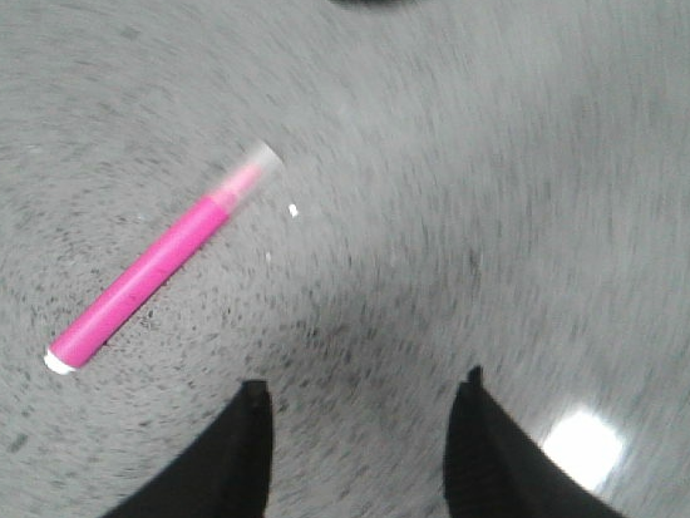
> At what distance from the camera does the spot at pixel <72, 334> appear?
25.8 centimetres
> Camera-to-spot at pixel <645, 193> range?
24.4 centimetres
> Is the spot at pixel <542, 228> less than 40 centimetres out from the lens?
yes
